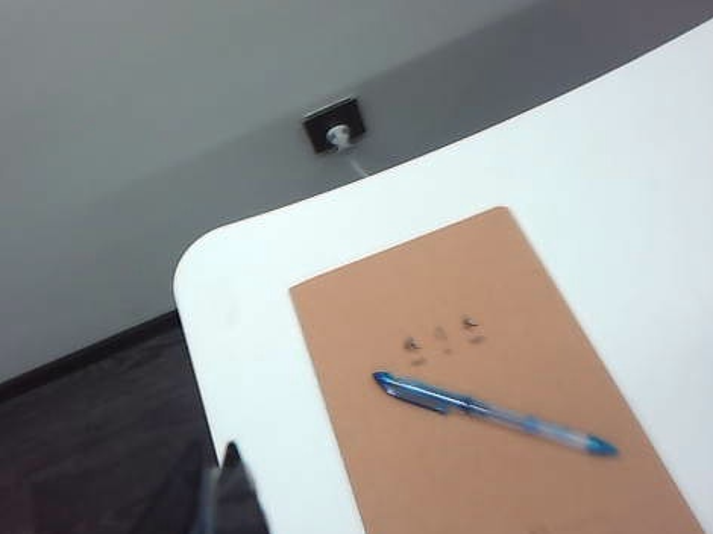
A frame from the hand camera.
### What's the distance between the gripper's fingertips and the pen at (493, 413)? Answer in a sentence.
Measured from the fingertips, the pen at (493, 413) is 39.5 cm away.

